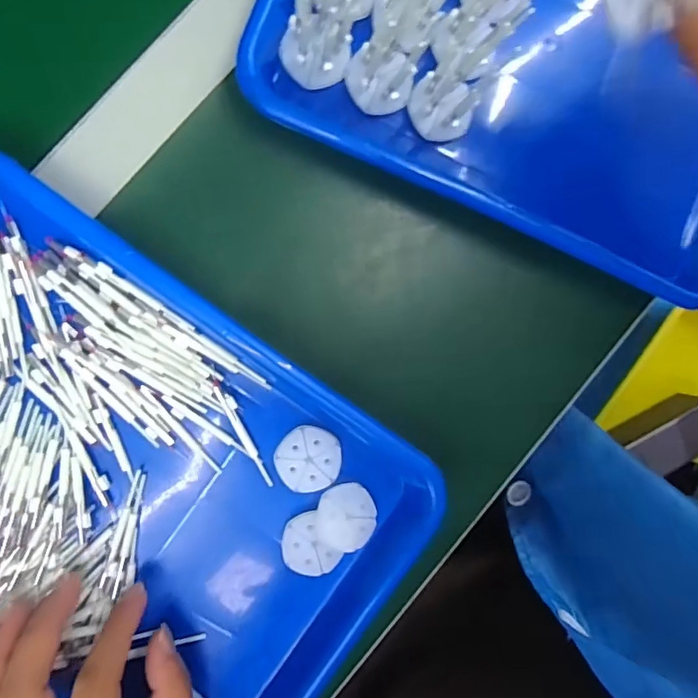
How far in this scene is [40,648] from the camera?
0.820ft

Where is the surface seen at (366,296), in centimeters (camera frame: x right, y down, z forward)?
(1.1, -3.4, 33.6)

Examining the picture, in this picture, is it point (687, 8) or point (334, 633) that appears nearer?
point (687, 8)

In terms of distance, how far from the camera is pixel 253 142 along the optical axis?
30.0 cm

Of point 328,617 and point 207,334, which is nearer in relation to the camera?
point 207,334

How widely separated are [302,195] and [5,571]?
0.863 feet

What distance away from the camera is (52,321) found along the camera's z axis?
10.96 inches

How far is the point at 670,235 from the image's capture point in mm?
369

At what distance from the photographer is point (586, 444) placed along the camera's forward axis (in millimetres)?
356

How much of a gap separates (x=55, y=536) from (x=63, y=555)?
0.012 metres

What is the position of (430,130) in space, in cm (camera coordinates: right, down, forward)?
(4.9, -13.0, 30.7)

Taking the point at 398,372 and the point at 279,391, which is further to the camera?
the point at 398,372

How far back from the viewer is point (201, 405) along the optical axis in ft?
0.969

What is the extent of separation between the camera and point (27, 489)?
273 mm

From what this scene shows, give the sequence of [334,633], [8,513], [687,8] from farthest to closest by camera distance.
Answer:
1. [334,633]
2. [8,513]
3. [687,8]

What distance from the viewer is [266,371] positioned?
0.973 feet

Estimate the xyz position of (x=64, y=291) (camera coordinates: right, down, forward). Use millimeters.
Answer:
(-152, -31, 274)

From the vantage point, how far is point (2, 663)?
0.814ft

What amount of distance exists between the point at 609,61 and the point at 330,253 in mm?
245

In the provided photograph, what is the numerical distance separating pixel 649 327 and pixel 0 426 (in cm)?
59.0

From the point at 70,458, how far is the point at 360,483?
16.3 centimetres

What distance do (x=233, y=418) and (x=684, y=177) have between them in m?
0.341

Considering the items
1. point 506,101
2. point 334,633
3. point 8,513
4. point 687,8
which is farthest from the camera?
point 506,101
